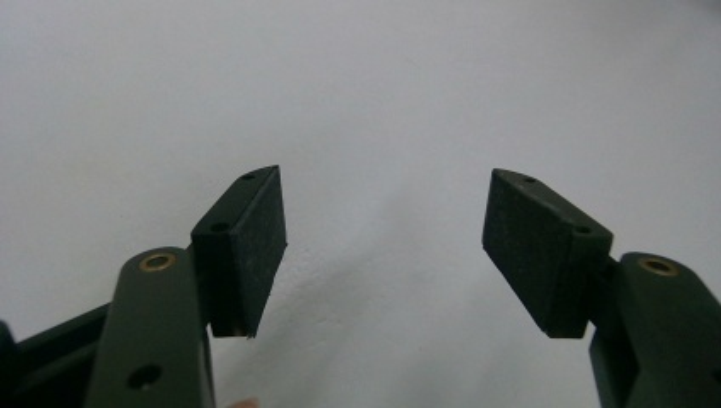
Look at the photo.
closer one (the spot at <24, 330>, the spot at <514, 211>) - The spot at <514, 211>
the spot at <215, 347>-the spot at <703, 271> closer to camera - The spot at <215, 347>
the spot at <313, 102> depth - 185mm
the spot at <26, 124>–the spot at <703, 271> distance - 300mm
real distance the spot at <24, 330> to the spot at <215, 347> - 61mm
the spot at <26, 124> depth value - 163mm
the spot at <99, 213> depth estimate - 143mm
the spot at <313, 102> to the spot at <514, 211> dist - 123mm
